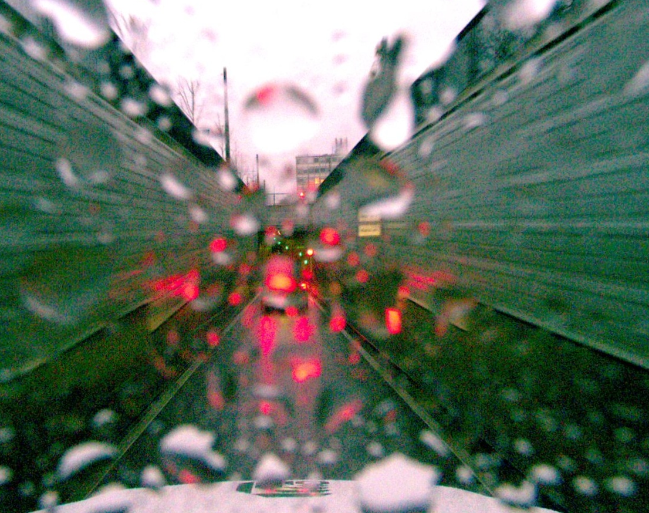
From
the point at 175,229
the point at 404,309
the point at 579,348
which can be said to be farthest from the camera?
the point at 404,309

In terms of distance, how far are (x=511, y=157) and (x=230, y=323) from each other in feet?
33.3

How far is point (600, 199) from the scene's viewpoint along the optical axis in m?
5.03

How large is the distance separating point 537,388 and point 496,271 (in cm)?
163

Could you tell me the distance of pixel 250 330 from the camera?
1897 centimetres

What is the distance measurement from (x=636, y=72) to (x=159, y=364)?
6986mm

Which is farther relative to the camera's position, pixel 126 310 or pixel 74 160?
pixel 126 310

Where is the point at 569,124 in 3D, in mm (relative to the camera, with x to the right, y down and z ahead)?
(2216, -1198, 5502)

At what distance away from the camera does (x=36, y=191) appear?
4.78m

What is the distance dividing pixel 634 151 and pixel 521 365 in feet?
9.86

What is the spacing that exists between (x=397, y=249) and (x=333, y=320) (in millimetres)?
2514

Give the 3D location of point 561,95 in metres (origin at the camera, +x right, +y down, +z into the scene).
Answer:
(2.19, -1.50, 5.61)

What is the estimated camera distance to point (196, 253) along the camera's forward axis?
13994 mm

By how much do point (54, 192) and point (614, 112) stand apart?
4.91 meters

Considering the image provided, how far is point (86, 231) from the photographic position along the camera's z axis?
19.8 feet

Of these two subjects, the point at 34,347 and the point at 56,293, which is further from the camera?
the point at 56,293

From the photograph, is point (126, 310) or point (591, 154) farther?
point (126, 310)

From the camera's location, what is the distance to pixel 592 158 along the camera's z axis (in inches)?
202

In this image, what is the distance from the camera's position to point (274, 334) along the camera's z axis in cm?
1912

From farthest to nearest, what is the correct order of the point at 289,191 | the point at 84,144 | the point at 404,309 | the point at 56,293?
the point at 289,191 > the point at 404,309 > the point at 84,144 > the point at 56,293

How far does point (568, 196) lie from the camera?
5593 mm

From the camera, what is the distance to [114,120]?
7.30m

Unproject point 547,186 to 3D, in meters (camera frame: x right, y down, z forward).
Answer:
(2.22, -0.69, 6.02)
